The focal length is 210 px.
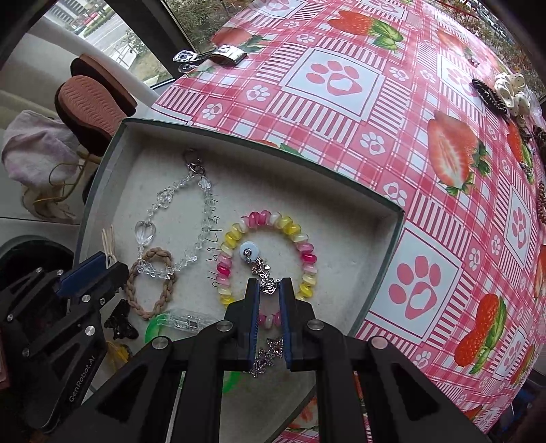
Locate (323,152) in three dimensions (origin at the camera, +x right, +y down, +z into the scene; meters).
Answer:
(0.039, -0.056, 0.135)

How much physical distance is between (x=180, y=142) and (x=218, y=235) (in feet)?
0.250

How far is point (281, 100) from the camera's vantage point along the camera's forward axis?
142 mm

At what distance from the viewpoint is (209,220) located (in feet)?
0.457

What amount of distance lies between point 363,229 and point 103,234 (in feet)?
0.675

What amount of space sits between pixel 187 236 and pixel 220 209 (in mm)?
32

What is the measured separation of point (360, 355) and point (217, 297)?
9.9cm

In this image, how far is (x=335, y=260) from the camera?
127mm

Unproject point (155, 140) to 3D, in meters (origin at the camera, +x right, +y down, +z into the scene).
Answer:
(-0.094, -0.078, 0.145)

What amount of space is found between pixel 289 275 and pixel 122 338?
0.527ft

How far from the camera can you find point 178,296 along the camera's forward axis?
0.140 metres

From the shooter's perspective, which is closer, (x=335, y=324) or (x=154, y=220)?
(x=335, y=324)

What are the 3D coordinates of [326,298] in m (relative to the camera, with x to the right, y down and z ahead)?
(0.038, 0.042, 0.126)

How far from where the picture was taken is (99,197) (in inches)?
5.34

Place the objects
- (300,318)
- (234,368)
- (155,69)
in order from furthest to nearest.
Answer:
(155,69), (300,318), (234,368)

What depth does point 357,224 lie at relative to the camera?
0.409ft

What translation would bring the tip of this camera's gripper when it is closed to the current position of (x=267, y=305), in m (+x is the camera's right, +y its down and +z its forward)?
(-0.001, 0.010, 0.001)

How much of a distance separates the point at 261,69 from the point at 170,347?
0.210 metres

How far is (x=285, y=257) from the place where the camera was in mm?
131

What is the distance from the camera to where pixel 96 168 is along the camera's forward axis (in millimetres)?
485

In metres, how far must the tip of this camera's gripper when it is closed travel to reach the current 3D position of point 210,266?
0.043

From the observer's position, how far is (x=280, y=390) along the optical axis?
128 mm

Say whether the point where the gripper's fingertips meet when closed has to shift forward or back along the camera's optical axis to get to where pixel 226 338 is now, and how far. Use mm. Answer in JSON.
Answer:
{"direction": "back", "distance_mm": 58}

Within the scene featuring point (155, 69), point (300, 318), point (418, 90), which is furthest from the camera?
point (155, 69)

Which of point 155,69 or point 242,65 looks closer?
point 242,65

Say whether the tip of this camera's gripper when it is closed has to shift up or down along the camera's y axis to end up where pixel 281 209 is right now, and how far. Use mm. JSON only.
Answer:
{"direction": "up", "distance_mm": 51}

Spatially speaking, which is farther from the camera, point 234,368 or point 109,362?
point 109,362
